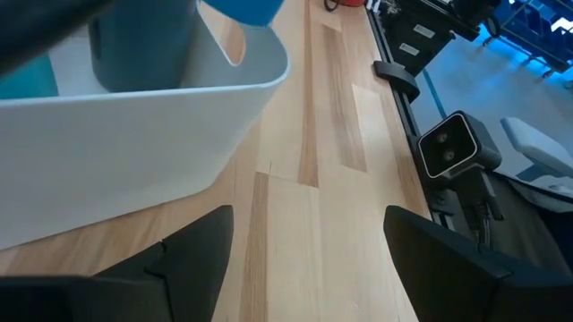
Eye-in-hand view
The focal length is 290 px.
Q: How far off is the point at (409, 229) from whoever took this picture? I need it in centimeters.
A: I'd estimate 8.9 cm.
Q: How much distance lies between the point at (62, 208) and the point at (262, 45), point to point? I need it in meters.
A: It comes to 0.099 m.
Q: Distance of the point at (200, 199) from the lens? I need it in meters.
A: The camera is 0.153 m from the point at (200, 199).
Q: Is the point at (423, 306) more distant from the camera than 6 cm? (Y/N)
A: Y.
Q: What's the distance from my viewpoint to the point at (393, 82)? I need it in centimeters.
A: The point at (393, 82) sits about 32.7 cm away.
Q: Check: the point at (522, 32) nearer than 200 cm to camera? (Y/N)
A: N.
